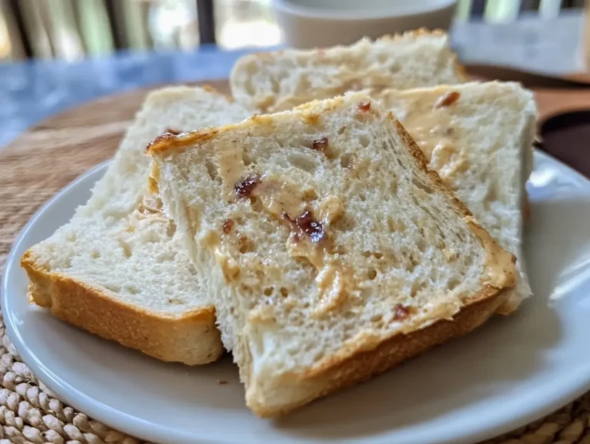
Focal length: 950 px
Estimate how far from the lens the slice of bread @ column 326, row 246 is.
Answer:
~12.0 inches
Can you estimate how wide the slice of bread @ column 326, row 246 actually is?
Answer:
~4.0 inches
